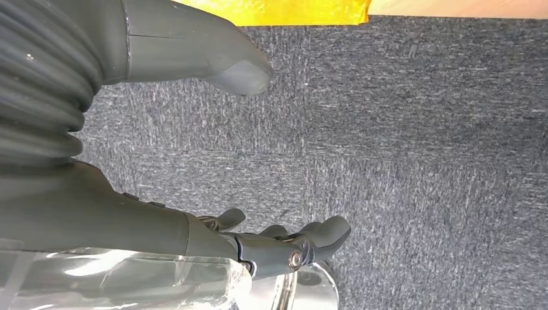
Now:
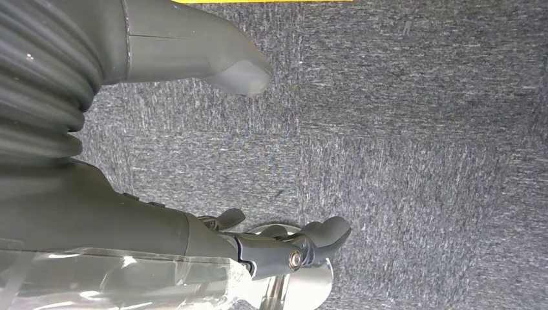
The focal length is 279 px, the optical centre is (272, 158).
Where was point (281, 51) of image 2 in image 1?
[287, 73]
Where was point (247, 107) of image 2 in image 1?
[253, 127]
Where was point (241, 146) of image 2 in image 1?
[246, 165]
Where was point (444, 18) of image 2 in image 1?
[449, 42]
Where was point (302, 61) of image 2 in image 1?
[307, 82]
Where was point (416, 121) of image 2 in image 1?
[423, 143]
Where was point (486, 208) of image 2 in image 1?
[497, 233]
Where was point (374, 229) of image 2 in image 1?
[381, 252]
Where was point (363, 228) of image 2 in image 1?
[369, 251]
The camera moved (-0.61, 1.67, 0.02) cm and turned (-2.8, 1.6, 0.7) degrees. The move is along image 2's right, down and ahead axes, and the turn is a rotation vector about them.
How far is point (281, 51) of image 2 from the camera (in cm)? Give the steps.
In image 1: (287, 73)
Lens distortion: small
With the camera's turn undone = (287, 73) rotated by (2.8, -1.6, -0.7) degrees = (278, 58)
Shift in y = 58 - 51 = 7 px, too small to triangulate
Depth by eye ≈ 65.4 cm
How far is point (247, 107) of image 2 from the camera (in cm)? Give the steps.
In image 1: (253, 127)
Lens distortion: small
With the camera's turn undone = (253, 127) rotated by (2.8, -1.6, -0.7) degrees = (245, 113)
Shift in y = 113 - 107 = 6 px, too small to triangulate
Depth by eye ≈ 71.3 cm
